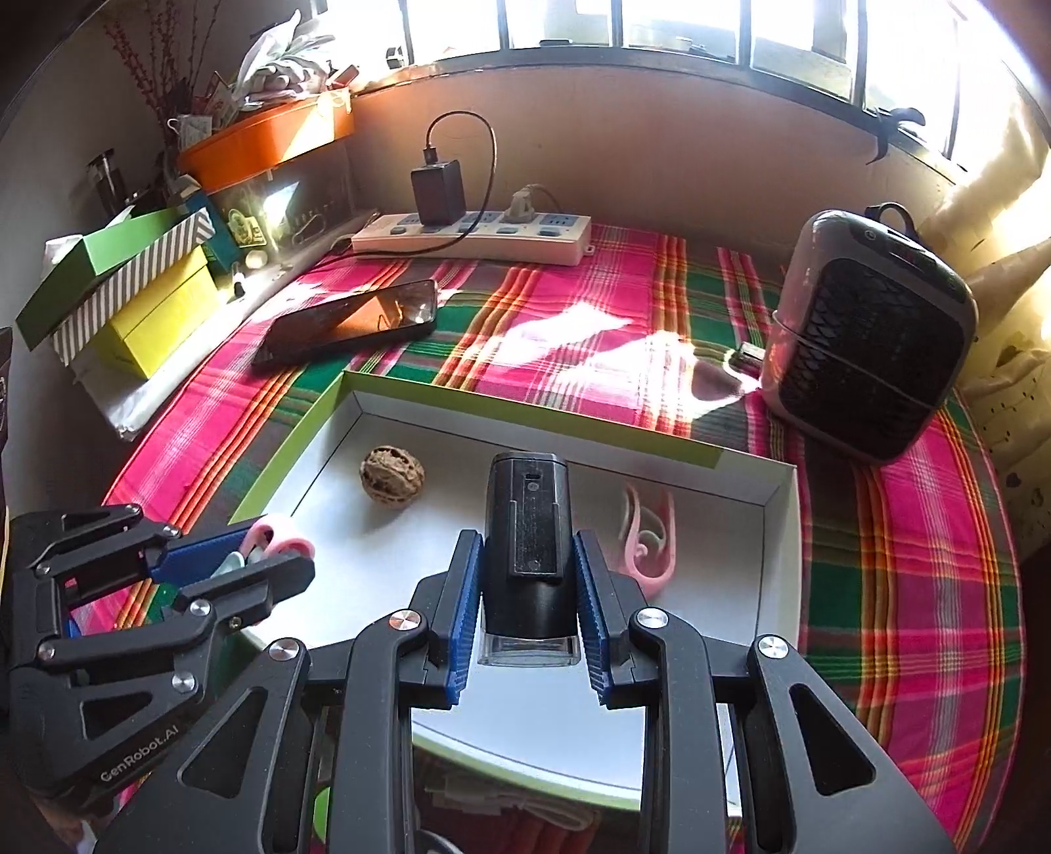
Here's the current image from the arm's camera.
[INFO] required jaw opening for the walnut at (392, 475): 30 mm.
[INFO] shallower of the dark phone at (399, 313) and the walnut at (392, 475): The walnut.
